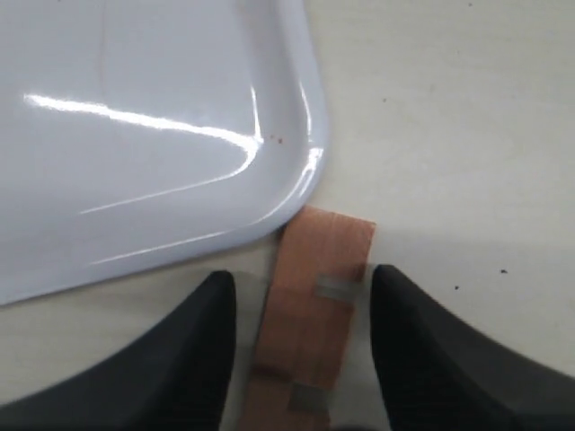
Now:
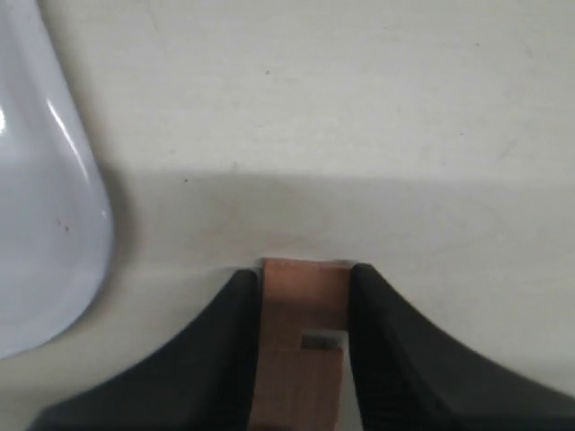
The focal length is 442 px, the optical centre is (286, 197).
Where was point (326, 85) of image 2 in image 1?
[518, 28]
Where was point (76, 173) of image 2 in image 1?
[292, 92]
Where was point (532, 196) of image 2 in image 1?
out of view
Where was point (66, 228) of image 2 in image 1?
[278, 141]
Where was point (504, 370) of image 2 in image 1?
on the gripper
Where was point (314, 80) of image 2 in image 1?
[506, 23]
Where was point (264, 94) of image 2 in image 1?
[460, 33]
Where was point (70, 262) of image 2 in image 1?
[281, 171]
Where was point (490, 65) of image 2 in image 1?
out of view
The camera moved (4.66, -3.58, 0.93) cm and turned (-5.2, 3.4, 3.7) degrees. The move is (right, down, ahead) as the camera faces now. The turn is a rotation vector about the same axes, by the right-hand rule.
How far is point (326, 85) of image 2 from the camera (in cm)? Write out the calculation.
Same point in image 1: (518, 28)
Lens distortion: small
Without the rotation = (518, 28) rotated by (5.2, -3.4, -3.7) degrees = (482, -28)
Disparity in x = 482 - 326 = 156 px
Pixels from centre = 482 - 286 = 196 px
Depth = (focal length * move right - pixels from centre * move ahead) / disparity = (442 * 4.66 - 196 * 0.93) / 156 = (2059.72 - 182.28) / 156 = 1877.44 / 156 = 12.0 cm
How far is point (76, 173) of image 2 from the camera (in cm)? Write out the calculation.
Same point in image 1: (292, 92)
Lens distortion: small
Without the rotation = (292, 92) rotated by (5.2, -3.4, -3.7) degrees = (257, 49)
Disparity in x = 257 - 76 = 181 px
Pixels from centre = 257 - 286 = -29 px
Depth = (focal length * move right - pixels from centre * move ahead) / disparity = (442 * 4.66 - (-29) * 0.93) / 181 = (2059.72 - (-26.97)) / 181 = 2086.69 / 181 = 11.5 cm
